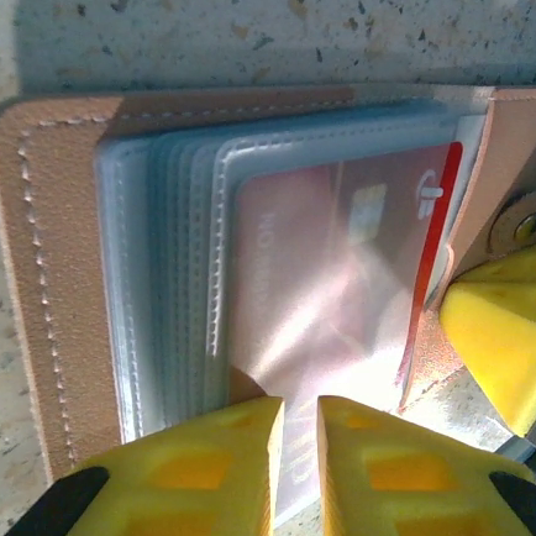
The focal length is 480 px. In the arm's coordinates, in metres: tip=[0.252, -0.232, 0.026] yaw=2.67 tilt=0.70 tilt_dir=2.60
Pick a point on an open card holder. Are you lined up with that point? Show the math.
Open card holder: pixel (50, 258)
Going straight down, the gripper lands at: (288, 412)
Error right in the picture ≈ -0.032 m
Error up in the picture ≈ 0.042 m
Picture right, in the arm's axes = (cos(yaw), sin(yaw)) = (cos(2.67), sin(2.67)) = (-0.891, 0.454)
Picture up, in the arm's axes = (-sin(yaw), cos(yaw)) = (-0.454, -0.891)
Move = error right × picture right + error up × picture up = -0.032 × (-0.891, 0.454) + 0.042 × (-0.454, -0.891) = (0.009, -0.052) m
New position = tip + move = (0.252, -0.232) + (0.009, -0.052) = (0.261, -0.284) m
Distance to move = √(0.009² + (-0.052)²) = 0.053 m
Lined up (within 0.02 m)? 0.053 ≥ 0.02, so no
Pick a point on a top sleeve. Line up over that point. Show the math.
Top sleeve: pixel (303, 162)
Going straight down, the gripper lands at: (288, 412)
Error right in the picture ≈ 0.003 m
Error up in the picture ≈ 0.052 m
Picture right, in the arm's axes = (cos(yaw), sin(yaw)) = (cos(2.67), sin(2.67)) = (-0.891, 0.454)
Picture up, in the arm's axes = (-sin(yaw), cos(yaw)) = (-0.454, -0.891)
Move = error right × picture right + error up × picture up = 0.003 × (-0.891, 0.454) + 0.052 × (-0.454, -0.891) = (-0.026, -0.045) m
New position = tip + move = (0.252, -0.232) + (-0.026, -0.045) = (0.226, -0.277) m
Distance to move = √((-0.026)² + (-0.045)²) = 0.052 m
Lined up already (within 0.02 m)? 0.052 ≥ 0.02, so no
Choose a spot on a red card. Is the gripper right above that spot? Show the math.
Red card: pixel (327, 269)
Going straight down, the gripper lands at: (288, 412)
Error right in the picture ≈ 0.008 m
Error up in the picture ≈ 0.030 m
Picture right, in the arm's axes = (cos(yaw), sin(yaw)) = (cos(2.67), sin(2.67)) = (-0.891, 0.454)
Picture up, in the arm's axes = (-sin(yaw), cos(yaw)) = (-0.454, -0.891)
Move = error right × picture right + error up × picture up = 0.008 × (-0.891, 0.454) + 0.030 × (-0.454, -0.891) = (-0.021, -0.023) m
New position = tip + move = (0.252, -0.232) + (-0.021, -0.023) = (0.231, -0.255) m
Distance to move = √((-0.021)² + (-0.023)²) = 0.031 m
Lined up (within 0.02 m)? 0.031 ≥ 0.02, so no
